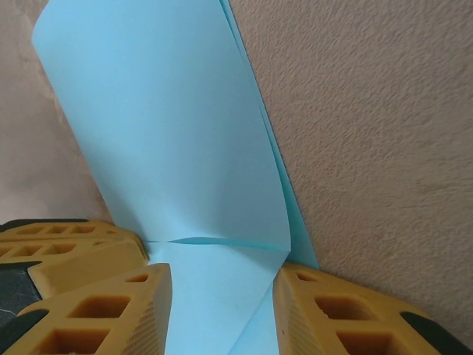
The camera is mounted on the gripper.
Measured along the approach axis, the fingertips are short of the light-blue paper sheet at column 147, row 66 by 0.033 m.
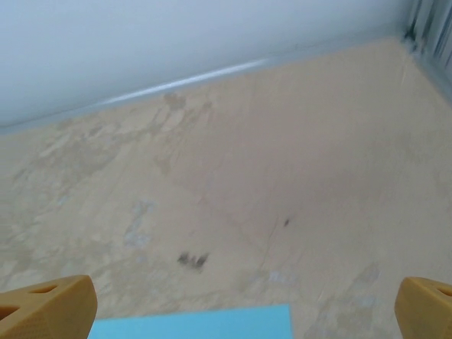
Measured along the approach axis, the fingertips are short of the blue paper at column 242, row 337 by 0.097 m.
